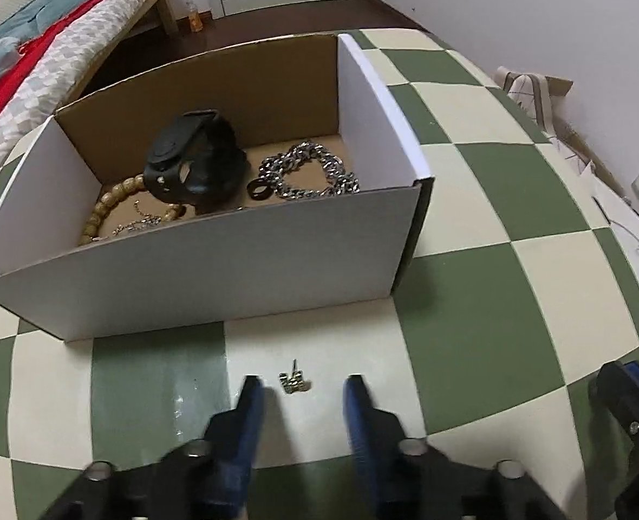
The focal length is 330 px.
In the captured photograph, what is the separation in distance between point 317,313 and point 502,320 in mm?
87

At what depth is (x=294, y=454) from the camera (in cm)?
11.2

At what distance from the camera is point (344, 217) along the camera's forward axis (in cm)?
9.2

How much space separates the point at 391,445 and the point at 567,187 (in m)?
0.213

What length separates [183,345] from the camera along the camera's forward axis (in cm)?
13.7

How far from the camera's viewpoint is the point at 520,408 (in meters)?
0.115

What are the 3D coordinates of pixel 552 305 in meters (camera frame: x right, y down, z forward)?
(0.119, 0.019, 0.139)

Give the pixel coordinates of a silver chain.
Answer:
[311, 177]

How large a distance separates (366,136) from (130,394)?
0.157m

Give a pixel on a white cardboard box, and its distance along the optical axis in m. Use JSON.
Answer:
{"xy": [202, 261], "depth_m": 0.099}

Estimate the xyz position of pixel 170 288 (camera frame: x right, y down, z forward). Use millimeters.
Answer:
(-53, 9, 110)

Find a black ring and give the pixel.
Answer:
(258, 191)

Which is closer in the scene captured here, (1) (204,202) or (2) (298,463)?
(2) (298,463)

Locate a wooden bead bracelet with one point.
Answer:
[110, 206]

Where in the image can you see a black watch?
(194, 160)

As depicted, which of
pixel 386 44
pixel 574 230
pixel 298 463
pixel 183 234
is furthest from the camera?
pixel 386 44

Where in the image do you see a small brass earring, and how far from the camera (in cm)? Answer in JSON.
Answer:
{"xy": [294, 383], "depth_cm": 12.2}

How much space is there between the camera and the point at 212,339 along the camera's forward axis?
5.44 inches

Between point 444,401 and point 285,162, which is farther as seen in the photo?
point 285,162

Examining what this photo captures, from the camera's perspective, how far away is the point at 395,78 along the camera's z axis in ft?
0.808

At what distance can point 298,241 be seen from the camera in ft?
0.327

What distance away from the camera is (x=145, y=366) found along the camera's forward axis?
13.2cm

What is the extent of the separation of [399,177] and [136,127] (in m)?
0.159
